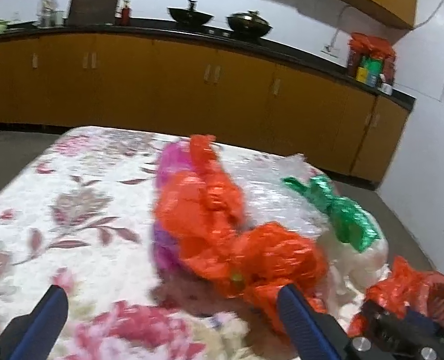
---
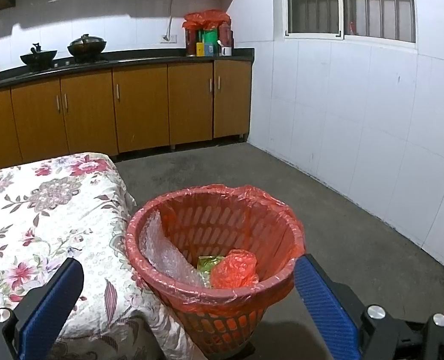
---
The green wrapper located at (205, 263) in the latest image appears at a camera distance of 55.5 cm.
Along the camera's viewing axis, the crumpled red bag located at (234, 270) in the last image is 47.9 cm out.
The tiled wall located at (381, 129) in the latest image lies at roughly 124.7 cm from the camera.
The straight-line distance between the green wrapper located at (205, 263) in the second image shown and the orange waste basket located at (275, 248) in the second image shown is 16.8 cm.
